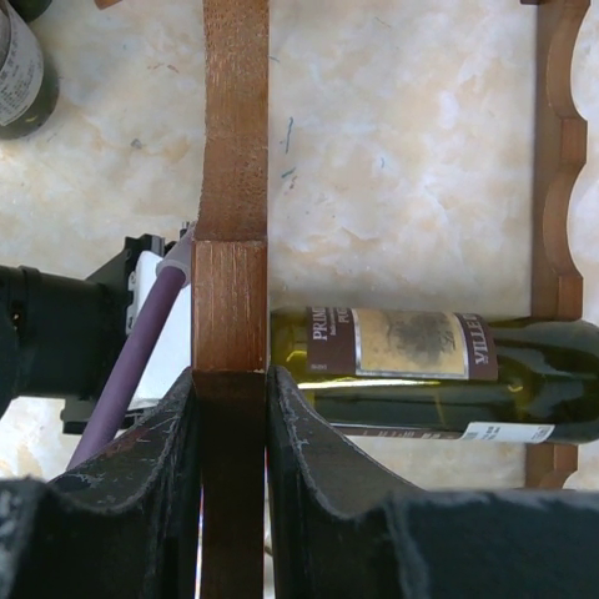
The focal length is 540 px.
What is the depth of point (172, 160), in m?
0.36
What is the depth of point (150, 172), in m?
0.36
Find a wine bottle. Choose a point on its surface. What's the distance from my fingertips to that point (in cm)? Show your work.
Where the fingertips would meet: at (238, 377), depth ≈ 14.9 cm
Wine bottle: at (426, 374), depth ≈ 27.5 cm
Forward = object depth − fingertip depth = 27.5 − 14.9 = 12.6 cm
Right of the fingertips ≈ 9.2 cm
Down from the fingertips ≈ 1.6 cm
Straight-line distance = √(forward² + right² + down²) = √(12.6² + 9.2² + 1.6²) = 15.7 cm
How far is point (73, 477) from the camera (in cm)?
7.7
